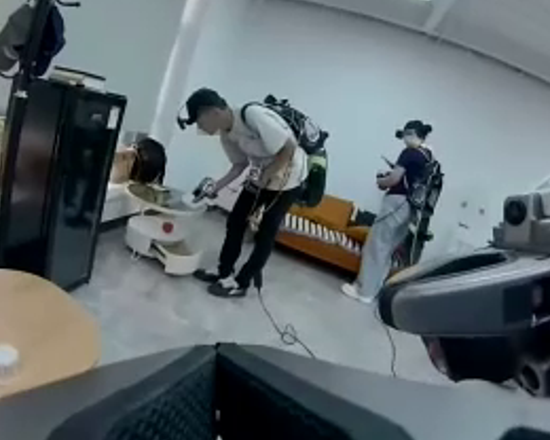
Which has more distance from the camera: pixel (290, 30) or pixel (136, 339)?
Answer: pixel (290, 30)
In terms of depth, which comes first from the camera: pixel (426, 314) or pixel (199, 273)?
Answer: pixel (426, 314)
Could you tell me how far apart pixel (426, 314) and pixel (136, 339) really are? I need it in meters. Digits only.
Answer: 1.55
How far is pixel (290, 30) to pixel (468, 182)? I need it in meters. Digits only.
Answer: 2.52
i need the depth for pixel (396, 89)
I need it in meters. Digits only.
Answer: 3.21
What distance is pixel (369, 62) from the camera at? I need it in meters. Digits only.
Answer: 3.20
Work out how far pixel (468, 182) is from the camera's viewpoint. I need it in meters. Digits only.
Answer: 3.23
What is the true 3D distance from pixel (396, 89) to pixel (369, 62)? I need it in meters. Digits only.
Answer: 0.41
